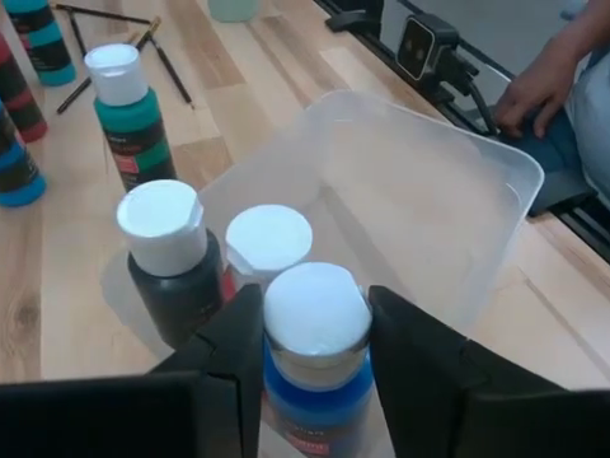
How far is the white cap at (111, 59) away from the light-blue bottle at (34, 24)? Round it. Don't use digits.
twenty centimetres
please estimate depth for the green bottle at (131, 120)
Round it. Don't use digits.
twenty-two centimetres
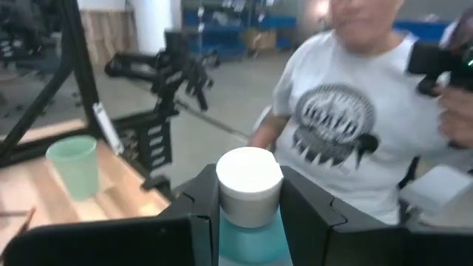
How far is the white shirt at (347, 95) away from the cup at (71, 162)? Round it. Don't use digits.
sixty-two centimetres
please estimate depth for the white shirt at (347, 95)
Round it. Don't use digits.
fifty-nine centimetres
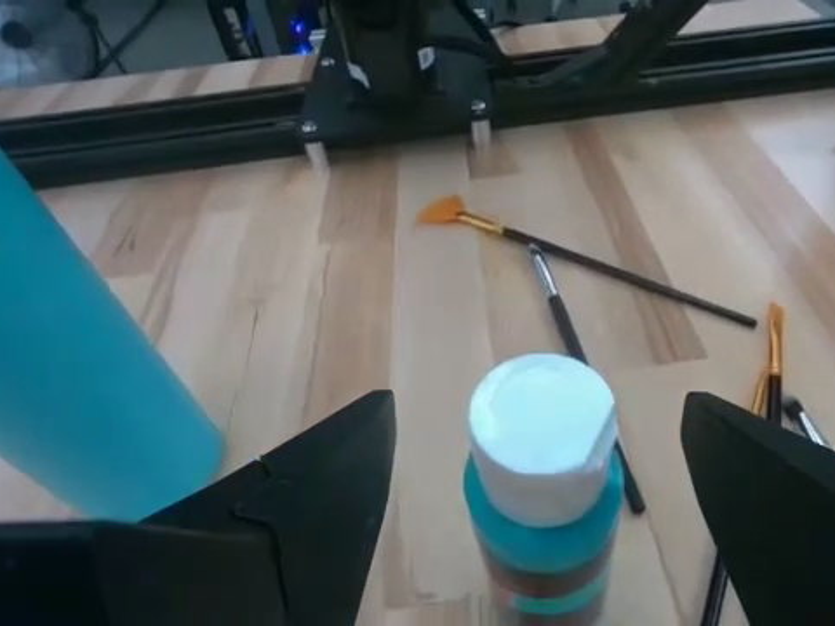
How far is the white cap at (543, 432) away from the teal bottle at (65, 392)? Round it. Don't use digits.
thirteen centimetres
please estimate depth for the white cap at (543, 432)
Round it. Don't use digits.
ten centimetres
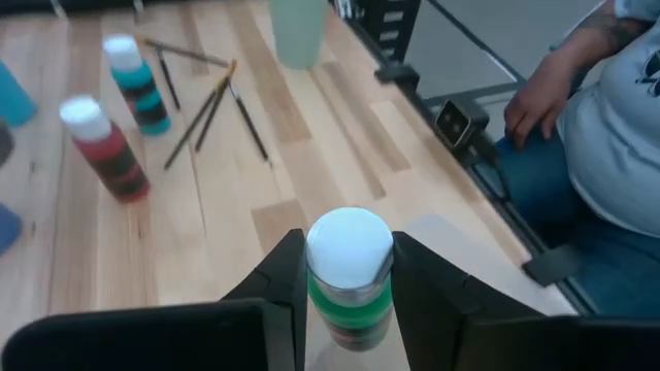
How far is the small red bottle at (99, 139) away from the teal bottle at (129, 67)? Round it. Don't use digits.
nine centimetres
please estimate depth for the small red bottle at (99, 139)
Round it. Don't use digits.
twenty-five centimetres
